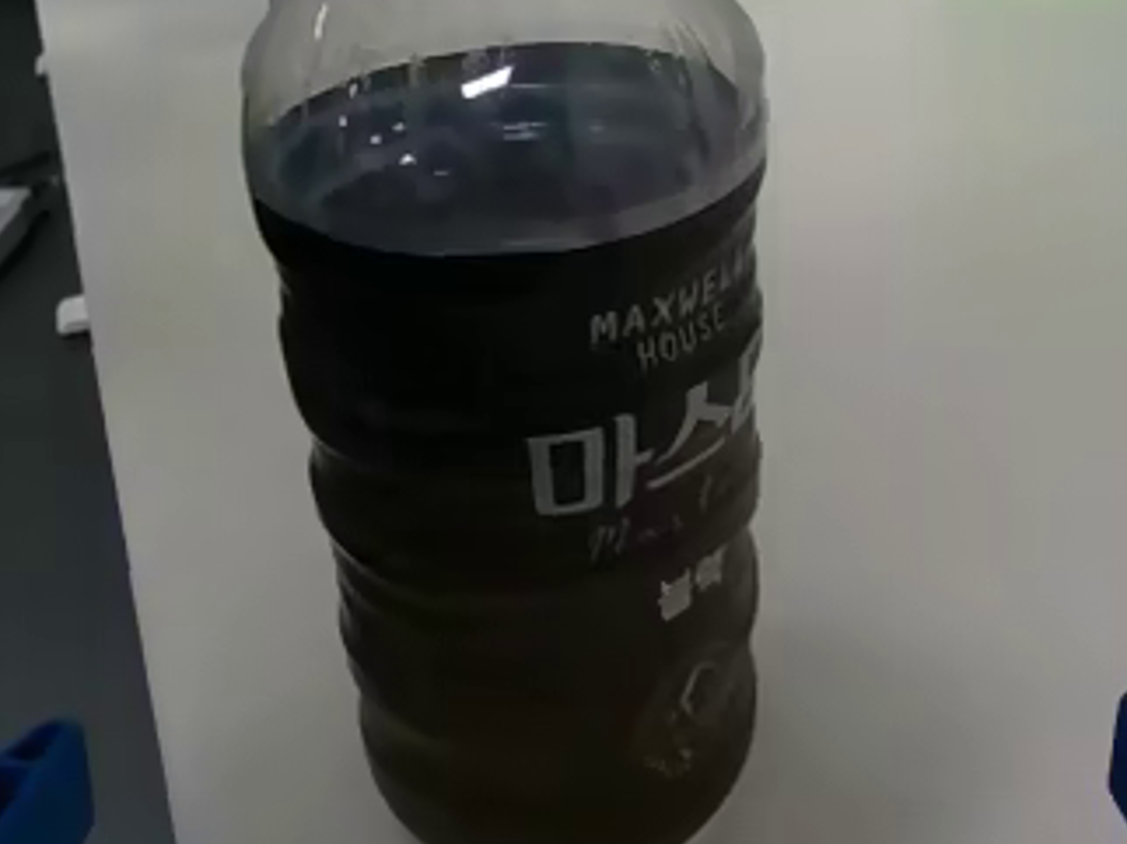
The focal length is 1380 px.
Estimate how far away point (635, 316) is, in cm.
16.4
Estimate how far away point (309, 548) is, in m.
0.298
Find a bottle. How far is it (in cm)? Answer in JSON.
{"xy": [512, 281], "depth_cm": 15.7}
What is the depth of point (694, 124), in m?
0.162
